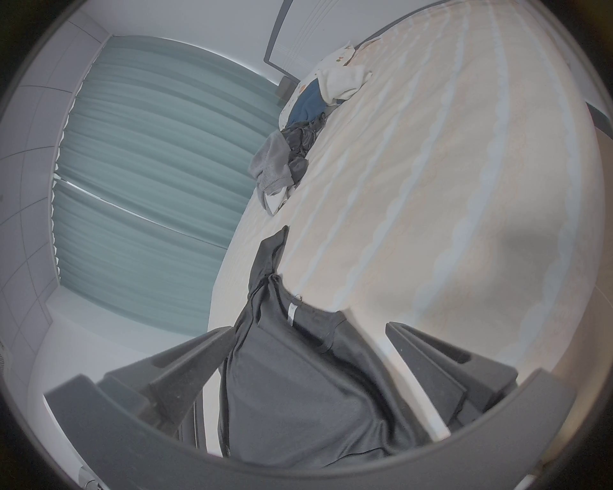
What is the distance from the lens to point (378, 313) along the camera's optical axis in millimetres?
138

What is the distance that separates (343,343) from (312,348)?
4.3 centimetres

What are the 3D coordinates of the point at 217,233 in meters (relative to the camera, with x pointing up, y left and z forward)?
(0.126, 0.920, 1.590)

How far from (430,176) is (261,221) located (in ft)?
1.753

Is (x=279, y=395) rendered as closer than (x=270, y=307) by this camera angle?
Yes

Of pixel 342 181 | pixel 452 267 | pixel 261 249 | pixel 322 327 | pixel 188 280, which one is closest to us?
pixel 452 267

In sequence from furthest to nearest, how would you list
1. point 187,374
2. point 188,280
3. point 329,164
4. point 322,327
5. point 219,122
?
point 188,280
point 219,122
point 329,164
point 322,327
point 187,374

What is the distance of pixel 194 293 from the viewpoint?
1775 millimetres

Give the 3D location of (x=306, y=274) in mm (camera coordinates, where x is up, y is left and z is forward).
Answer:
(-45, 0, 255)

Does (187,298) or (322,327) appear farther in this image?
(187,298)

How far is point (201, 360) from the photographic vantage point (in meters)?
0.056

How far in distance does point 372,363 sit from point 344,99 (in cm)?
57.0

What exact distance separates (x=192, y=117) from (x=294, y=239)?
5.363ft

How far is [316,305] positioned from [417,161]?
21.1 centimetres

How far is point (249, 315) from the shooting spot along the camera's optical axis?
36.6cm

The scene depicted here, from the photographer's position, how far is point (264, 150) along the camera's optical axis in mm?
445

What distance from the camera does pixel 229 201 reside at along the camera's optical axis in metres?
1.499

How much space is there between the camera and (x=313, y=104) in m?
0.394

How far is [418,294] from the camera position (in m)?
0.114

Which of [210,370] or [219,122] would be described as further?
[219,122]

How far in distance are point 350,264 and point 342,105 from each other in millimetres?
468

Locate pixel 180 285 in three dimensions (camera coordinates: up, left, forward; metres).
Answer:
(-0.482, 1.509, 1.663)

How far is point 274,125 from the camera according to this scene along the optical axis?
1.355m
